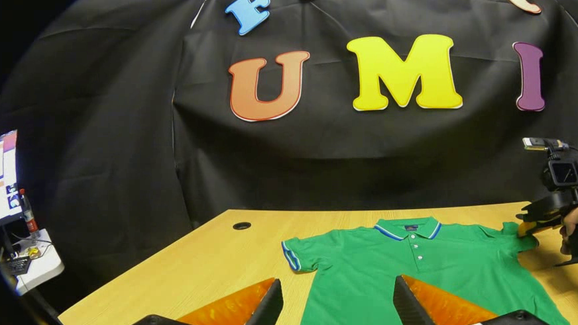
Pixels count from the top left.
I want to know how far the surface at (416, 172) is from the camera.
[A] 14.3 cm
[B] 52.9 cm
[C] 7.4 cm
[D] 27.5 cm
[B] 52.9 cm
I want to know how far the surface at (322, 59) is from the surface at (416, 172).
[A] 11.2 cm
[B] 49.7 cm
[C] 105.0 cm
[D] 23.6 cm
[B] 49.7 cm
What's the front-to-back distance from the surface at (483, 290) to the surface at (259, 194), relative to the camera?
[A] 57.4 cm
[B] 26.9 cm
[A] 57.4 cm
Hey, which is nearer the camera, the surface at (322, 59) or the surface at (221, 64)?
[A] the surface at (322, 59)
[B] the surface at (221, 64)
[A] the surface at (322, 59)
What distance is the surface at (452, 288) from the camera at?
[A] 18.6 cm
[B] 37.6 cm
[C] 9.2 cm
[A] 18.6 cm
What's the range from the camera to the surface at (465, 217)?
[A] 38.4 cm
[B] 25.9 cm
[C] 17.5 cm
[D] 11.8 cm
[A] 38.4 cm
